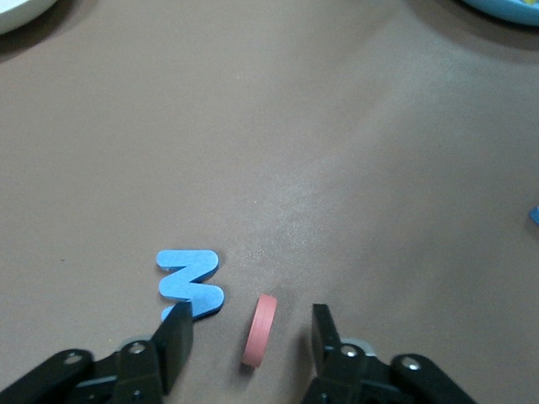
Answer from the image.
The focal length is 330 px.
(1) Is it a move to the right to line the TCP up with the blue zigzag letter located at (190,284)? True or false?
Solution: false
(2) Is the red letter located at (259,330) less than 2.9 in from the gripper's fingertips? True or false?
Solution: true
